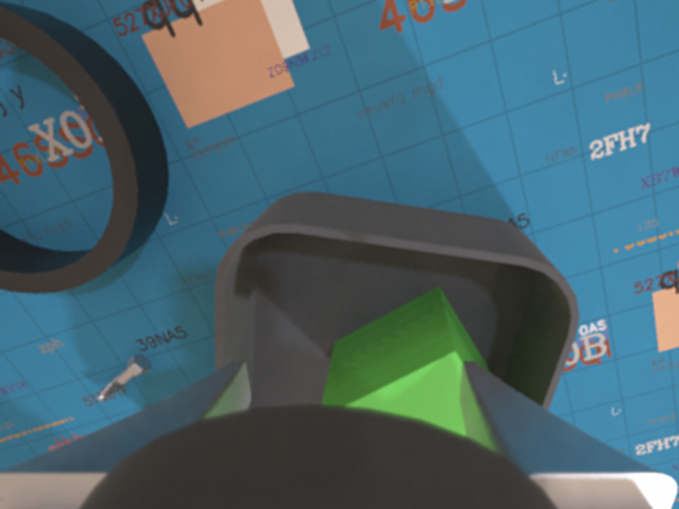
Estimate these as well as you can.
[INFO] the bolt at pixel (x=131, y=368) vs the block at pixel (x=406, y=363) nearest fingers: the block
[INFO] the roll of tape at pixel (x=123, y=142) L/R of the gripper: left
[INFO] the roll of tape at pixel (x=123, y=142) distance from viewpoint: 14.5 cm
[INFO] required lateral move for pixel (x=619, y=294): right
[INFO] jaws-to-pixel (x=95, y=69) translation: left: 8.0 cm, up: 8.0 cm and forward: 4.9 cm
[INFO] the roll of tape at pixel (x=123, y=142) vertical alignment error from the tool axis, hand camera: up: 5.9 cm
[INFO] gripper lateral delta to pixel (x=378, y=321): right: 0.5 cm
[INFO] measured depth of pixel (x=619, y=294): 19.5 cm
